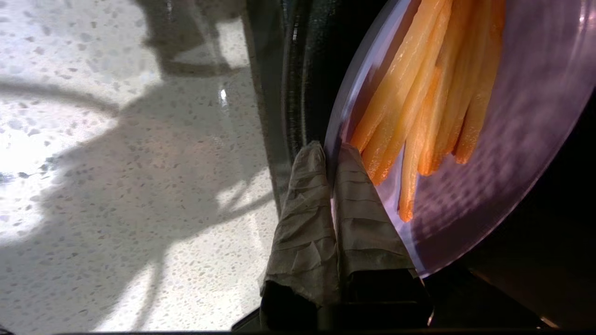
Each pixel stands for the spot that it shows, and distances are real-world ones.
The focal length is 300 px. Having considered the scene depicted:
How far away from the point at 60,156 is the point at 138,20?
7.0 cm

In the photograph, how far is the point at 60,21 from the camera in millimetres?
118

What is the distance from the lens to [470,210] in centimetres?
21.7

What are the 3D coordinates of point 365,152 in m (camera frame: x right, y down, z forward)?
(0.033, -0.009, 0.148)

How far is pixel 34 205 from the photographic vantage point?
140mm

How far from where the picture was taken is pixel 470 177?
0.692 ft

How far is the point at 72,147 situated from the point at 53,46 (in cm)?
4.3

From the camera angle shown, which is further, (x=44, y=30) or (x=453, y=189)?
(x=453, y=189)

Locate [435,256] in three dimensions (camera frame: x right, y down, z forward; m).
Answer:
(0.096, 0.061, 0.212)

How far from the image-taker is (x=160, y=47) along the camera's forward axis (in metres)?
0.140

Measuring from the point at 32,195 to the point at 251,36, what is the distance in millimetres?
130

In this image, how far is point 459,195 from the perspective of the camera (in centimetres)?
21.3

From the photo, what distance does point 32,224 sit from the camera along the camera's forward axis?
143mm

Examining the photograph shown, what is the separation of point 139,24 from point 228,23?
0.135 feet

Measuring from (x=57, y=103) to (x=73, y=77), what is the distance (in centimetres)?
1.3

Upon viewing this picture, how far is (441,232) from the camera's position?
8.50 inches

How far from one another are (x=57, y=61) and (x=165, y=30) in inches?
1.75

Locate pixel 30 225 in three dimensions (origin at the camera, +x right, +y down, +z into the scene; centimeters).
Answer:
(-12.7, 2.6, 14.2)

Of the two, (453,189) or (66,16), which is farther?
(453,189)

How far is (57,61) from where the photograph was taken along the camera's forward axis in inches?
4.82
